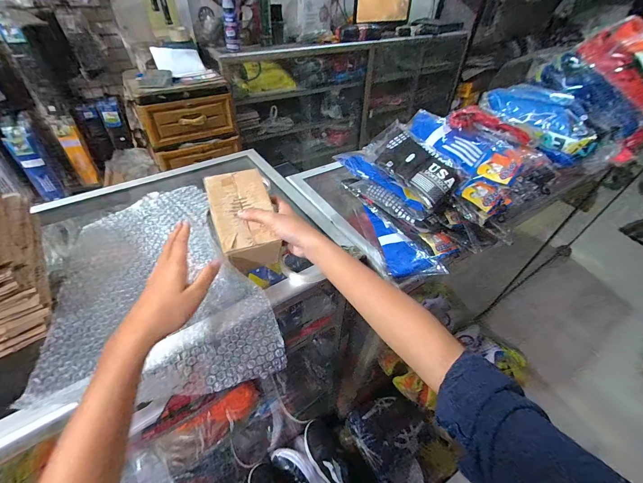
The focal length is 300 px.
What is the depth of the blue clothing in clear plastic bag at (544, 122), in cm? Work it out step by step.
Opposite edges: (497, 88), (586, 156)
Real size ≈ 26.4 cm
Size in pixels = √((586 - 497)² + (156 - 88)²) = 112 px
Distance = focal length × real size / size in pixels = 300 × 26.4 / 112 = 70.7 cm
